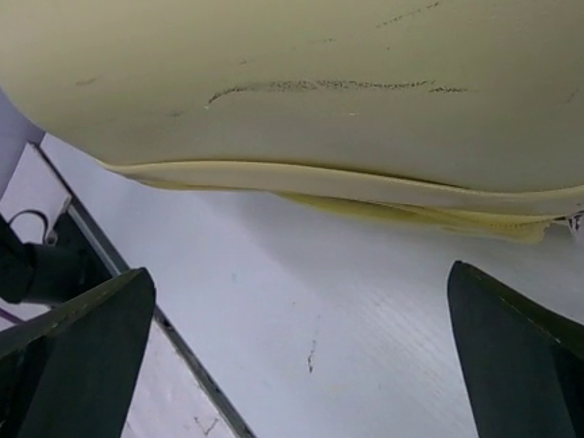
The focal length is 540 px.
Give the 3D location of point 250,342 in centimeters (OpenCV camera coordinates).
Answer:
(-3.0, 9.3, 41.1)

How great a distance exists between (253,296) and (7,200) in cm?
51.8

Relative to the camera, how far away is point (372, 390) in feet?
1.102

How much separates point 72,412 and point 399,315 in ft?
0.843

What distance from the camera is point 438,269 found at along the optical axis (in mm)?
326

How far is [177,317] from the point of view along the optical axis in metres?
0.473

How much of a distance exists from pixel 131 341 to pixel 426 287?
0.229 meters

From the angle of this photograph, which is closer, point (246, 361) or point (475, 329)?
point (475, 329)

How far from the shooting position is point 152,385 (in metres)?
0.470

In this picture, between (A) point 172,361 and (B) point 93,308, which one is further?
(A) point 172,361

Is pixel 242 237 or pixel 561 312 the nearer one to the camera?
pixel 561 312

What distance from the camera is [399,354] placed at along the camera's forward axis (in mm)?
330

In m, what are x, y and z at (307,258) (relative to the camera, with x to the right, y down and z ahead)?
(0.012, 0.029, 0.396)

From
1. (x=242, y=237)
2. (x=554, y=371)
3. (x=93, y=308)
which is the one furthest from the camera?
(x=242, y=237)

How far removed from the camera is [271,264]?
0.418 m

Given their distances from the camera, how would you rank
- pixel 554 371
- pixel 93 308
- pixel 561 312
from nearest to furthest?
pixel 554 371 < pixel 93 308 < pixel 561 312

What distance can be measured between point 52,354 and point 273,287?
317mm

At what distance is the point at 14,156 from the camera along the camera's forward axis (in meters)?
0.787

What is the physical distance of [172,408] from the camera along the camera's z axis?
0.446 metres

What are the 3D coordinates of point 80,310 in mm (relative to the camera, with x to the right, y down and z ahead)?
(-43, 18, 112)

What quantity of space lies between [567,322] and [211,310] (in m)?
0.372

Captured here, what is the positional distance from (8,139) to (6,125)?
2.2cm

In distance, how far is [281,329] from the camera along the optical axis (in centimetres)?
39.5
